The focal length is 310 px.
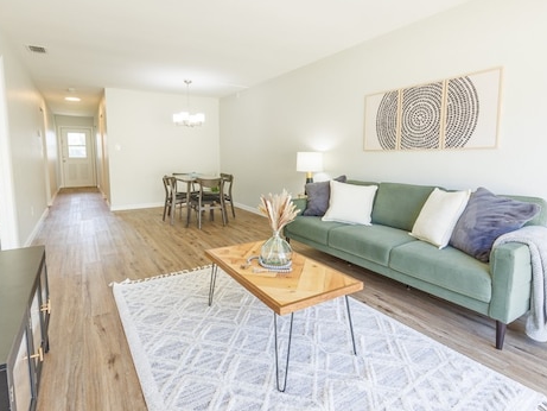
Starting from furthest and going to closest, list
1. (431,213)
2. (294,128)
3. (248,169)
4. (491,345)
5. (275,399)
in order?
(248,169) > (294,128) > (431,213) > (491,345) > (275,399)

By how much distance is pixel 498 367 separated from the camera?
5.96ft

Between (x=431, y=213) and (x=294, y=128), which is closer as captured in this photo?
(x=431, y=213)

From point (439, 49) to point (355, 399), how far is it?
2.95 meters

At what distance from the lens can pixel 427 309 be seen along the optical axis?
2426mm

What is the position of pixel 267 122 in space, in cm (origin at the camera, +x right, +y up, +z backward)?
(-12, 147, -539)

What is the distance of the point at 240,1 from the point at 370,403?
292 centimetres

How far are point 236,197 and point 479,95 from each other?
15.7 feet

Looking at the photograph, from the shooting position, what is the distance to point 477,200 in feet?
7.84

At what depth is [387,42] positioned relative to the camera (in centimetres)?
327

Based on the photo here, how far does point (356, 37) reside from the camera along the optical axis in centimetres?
338

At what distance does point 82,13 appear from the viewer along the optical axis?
2645mm

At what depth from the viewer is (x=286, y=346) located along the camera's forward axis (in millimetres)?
1912

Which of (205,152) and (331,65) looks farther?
(205,152)

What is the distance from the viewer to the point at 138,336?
6.44ft

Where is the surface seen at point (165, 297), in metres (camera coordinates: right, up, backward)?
(-0.87, -0.73, -2.47)

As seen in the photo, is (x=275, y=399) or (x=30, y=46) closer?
(x=275, y=399)

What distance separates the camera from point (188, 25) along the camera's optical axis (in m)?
2.96

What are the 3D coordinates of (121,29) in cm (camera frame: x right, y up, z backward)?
(-157, 182, -301)

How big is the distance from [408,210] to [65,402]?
9.28ft

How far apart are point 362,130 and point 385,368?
104 inches

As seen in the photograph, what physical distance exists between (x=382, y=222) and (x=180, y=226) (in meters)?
3.07

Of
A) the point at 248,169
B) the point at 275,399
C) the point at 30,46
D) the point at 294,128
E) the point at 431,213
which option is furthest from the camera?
the point at 248,169
